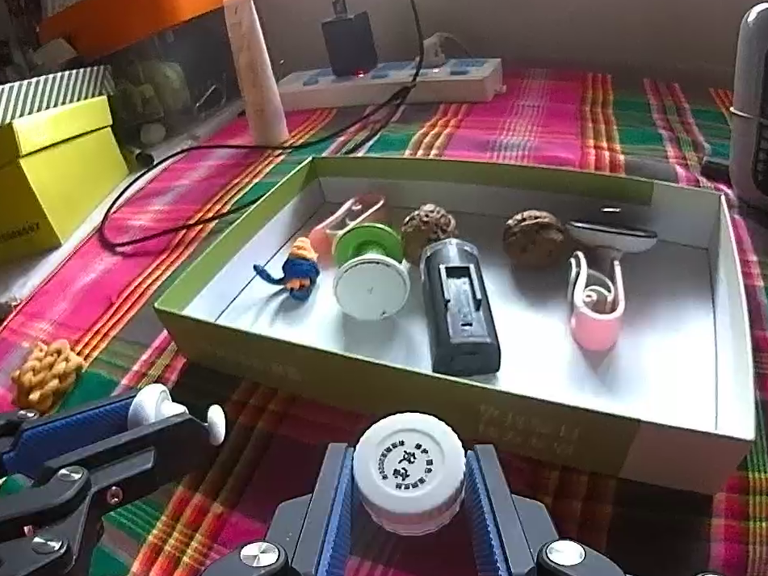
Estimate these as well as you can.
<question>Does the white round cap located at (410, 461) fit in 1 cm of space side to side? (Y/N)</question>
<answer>N.</answer>
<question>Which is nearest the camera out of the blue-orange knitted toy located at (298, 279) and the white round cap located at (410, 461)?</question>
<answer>The white round cap.</answer>
